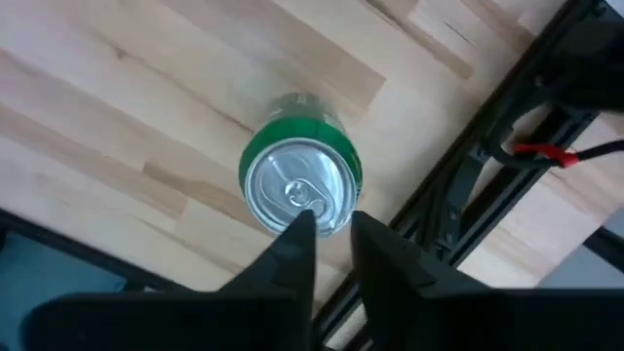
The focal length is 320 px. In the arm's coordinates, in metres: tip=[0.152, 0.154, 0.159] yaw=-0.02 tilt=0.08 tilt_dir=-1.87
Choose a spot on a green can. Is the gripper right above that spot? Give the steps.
Green can: at (299, 190)
Spot straight below the gripper: (334, 171)
Offset right in the picture ≈ -0.016 m
Offset up in the picture ≈ -0.008 m
Picture right, in the arm's axes = (cos(yaw), sin(yaw)) = (cos(-0.02), sin(-0.02)) = (1.000, -0.020)
Picture up, in the arm's axes = (-sin(yaw), cos(yaw)) = (0.020, 1.000)
Move = offset right × picture right + offset up × picture up = -0.016 × (1.000, -0.020) + (-0.008) × (0.020, 1.000) = (-0.016, -0.008) m
Target = tip + move = (0.152, 0.154) + (-0.016, -0.008) = (0.136, 0.146) m
Distance to move = √((-0.016)² + (-0.008)²) = 0.018 m
Lined up (within 0.02 m)? 0.018 < 0.02, so yes
